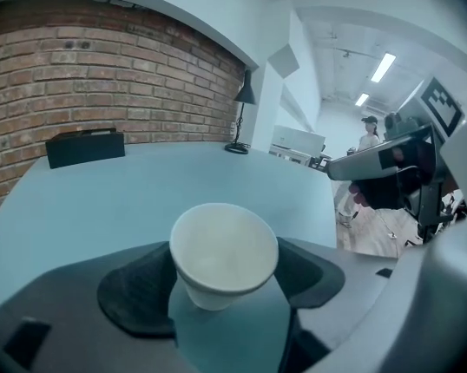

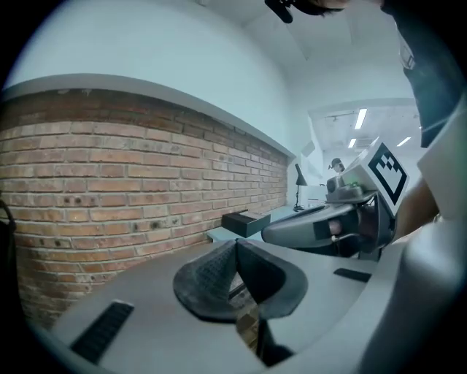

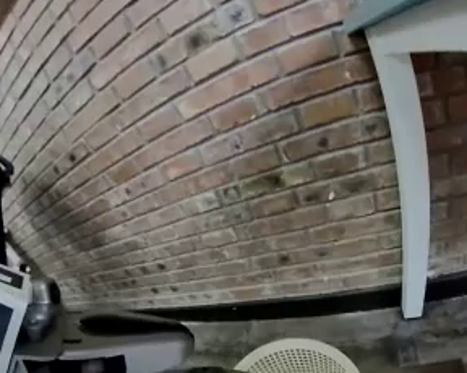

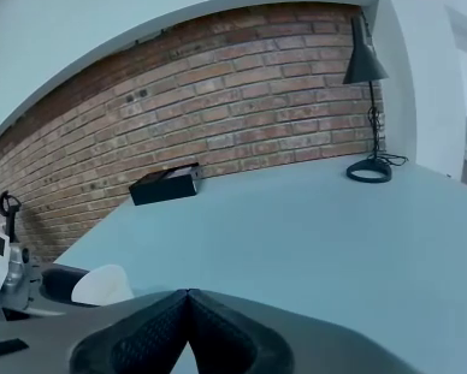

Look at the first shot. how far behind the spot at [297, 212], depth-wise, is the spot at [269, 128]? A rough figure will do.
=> 36 inches
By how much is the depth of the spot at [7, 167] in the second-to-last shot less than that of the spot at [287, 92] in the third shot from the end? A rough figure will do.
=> 27 inches
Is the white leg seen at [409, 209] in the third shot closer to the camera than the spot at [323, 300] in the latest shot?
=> No
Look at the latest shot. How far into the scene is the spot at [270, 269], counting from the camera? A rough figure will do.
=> 11 inches
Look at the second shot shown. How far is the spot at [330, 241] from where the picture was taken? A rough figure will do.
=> 3 inches
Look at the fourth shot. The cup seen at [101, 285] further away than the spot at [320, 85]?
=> No
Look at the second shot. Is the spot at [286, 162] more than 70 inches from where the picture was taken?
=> No
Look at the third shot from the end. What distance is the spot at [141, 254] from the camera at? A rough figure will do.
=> 14 inches
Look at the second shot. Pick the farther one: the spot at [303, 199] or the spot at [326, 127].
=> The spot at [326, 127]
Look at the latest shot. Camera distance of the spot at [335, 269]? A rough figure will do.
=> 10 inches
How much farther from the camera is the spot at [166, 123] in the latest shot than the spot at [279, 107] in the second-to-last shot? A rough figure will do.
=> 9 inches
